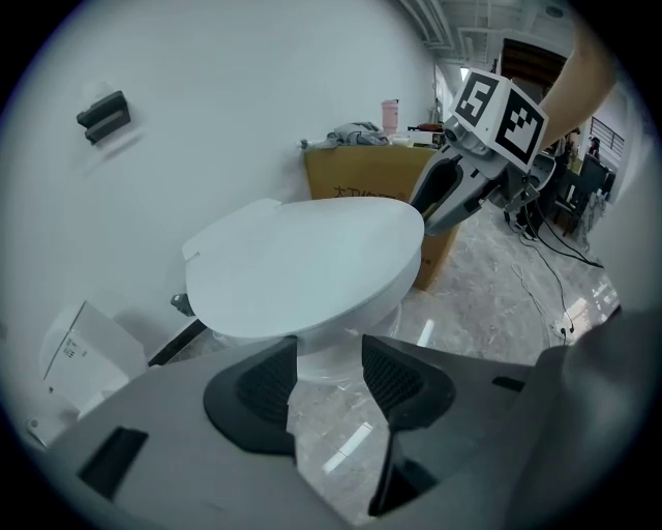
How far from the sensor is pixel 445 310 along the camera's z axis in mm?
663

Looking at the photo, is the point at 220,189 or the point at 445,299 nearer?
the point at 220,189

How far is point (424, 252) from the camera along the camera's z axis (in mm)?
651

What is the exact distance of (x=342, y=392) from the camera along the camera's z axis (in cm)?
49.1

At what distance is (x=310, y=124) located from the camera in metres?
0.712

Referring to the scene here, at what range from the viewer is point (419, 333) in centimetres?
61.0

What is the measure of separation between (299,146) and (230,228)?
542mm

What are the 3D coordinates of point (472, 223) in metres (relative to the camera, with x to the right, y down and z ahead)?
(1.367, -0.383, 1.171)

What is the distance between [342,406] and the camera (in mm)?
456

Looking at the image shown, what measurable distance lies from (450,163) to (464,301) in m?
0.844

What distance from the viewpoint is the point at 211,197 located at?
549mm

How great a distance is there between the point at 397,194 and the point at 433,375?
66.2 centimetres

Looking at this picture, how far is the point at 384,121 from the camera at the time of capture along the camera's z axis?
0.719 meters

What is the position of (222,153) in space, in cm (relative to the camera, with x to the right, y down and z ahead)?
(-45.0, -46.0, 50.1)

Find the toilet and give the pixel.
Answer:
(332,350)

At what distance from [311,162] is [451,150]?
2.589 ft

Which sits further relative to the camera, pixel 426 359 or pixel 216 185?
pixel 216 185
